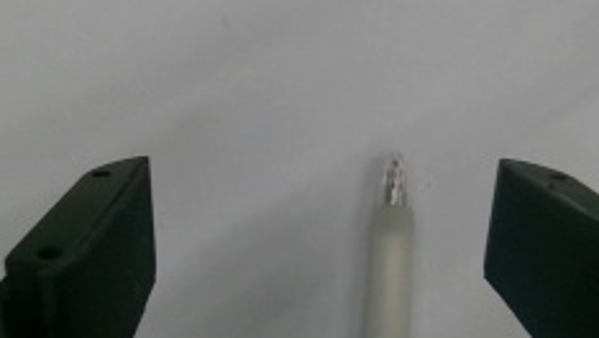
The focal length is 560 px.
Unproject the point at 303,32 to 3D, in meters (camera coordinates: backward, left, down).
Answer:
(-0.173, -0.001, -0.042)

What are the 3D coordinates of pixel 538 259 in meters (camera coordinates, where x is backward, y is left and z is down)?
(-0.092, -0.040, 0.015)

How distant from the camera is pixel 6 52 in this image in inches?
6.47

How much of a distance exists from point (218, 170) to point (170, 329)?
0.046 metres

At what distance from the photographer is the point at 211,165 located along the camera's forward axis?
6.29 inches

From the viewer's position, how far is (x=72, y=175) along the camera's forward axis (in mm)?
156

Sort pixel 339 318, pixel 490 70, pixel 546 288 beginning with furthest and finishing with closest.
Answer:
pixel 490 70 > pixel 339 318 > pixel 546 288

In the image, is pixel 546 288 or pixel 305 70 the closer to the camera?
pixel 546 288

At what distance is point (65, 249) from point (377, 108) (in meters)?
0.114

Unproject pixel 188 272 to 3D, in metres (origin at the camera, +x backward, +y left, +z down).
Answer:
(-0.151, 0.031, 0.029)

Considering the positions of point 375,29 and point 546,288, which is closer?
point 546,288

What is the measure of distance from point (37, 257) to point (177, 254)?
0.273 feet

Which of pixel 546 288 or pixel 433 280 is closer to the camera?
pixel 546 288

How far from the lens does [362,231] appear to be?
15.8 cm

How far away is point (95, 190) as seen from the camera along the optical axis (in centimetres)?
8.7

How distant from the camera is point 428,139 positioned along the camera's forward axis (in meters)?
0.167

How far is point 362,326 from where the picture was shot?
0.151m

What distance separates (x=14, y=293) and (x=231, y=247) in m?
0.087

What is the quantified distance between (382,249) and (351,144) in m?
0.032

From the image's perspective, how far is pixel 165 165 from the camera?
0.159m

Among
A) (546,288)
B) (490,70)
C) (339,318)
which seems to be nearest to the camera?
(546,288)

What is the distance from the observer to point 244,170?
160mm

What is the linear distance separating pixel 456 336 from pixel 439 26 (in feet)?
0.309
